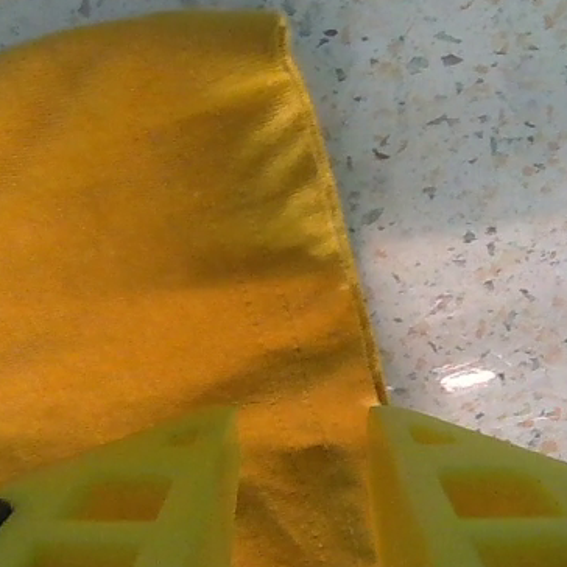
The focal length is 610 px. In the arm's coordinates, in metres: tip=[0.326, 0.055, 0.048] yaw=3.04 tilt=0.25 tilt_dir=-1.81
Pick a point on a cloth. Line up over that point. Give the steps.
Cloth: pixel (67, 243)
Spot straight below the gripper: (295, 345)
Error right in the image ≈ -0.045 m
Error up in the image ≈ 0.023 m
Image right, in the arm's axes = (cos(yaw), sin(yaw)) = (cos(3.04), sin(3.04)) = (-0.995, 0.101)
Image up, in the arm's axes = (-sin(yaw), cos(yaw)) = (-0.101, -0.995)
Move = error right × image right + error up × image up = -0.045 × (-0.995, 0.101) + 0.023 × (-0.101, -0.995) = (0.042, -0.027) m
Goal = tip + move = (0.326, 0.055) + (0.042, -0.027) = (0.368, 0.028) m
Length of the move = √(0.042² + (-0.027)²) = 0.050 m
Already lined up (within 0.02 m)? 0.050 ≥ 0.02, so no
